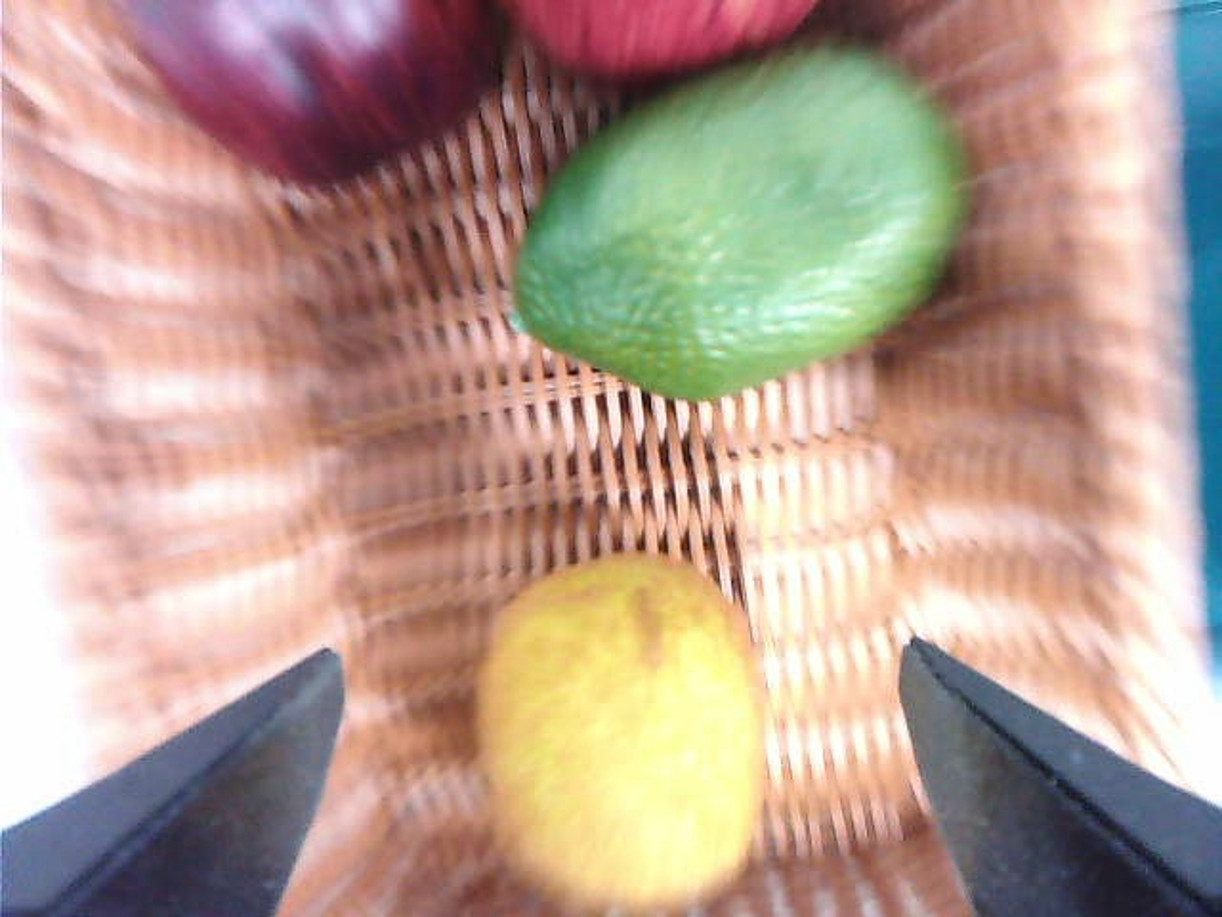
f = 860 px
1. What would the oval green fruit at <743, 224> measure tip to tip? I need it in centimeters.
about 8.4 cm
2. Can the hand, opened 10 cm, get around the oval green fruit at <743, 224>? True or false?
true
3. Distance from the small oval orange-brown fruit at <621, 726> to the dark purple fruit at <308, 79>? I need it in centimeters.
about 12.5 cm
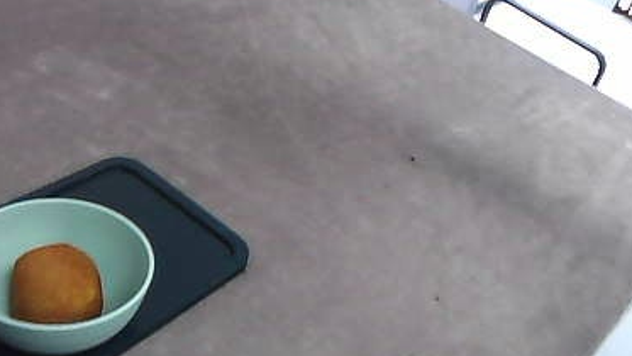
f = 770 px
4. Can the hand, opened 9 cm, get around the orange-brown fruit at <56, 283>? True or false?
true
5. Distance from the orange-brown fruit at <56, 283> to the tray at <183, 246>? I need it in centimeters.
about 13.0 cm
